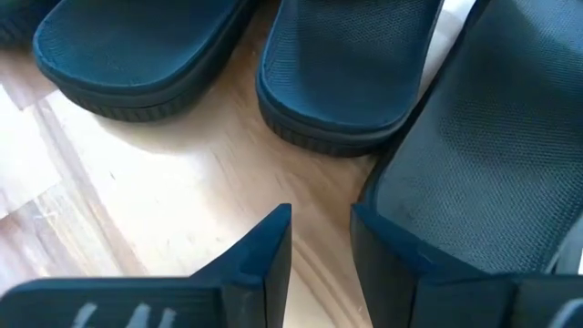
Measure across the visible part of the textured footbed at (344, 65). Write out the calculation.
Real span ≈ 7.4 cm
Edges: (266, 44), (418, 86)
Span in pixels = √((418 − 266)² + (86 − 44)²) = 158 px
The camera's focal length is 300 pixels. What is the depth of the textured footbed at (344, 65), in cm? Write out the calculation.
Distance = focal length × real span ÷ span in pixels = 300 × 7.4 ÷ 158 = 14.1 cm
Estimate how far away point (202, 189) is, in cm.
14.5
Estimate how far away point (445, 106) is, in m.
0.138
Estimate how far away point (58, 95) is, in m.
0.158
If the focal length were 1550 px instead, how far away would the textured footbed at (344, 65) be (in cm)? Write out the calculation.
Distance = focal length × real span ÷ span in pixels = 1550 × 7.4 ÷ 158 = 72.6 cm
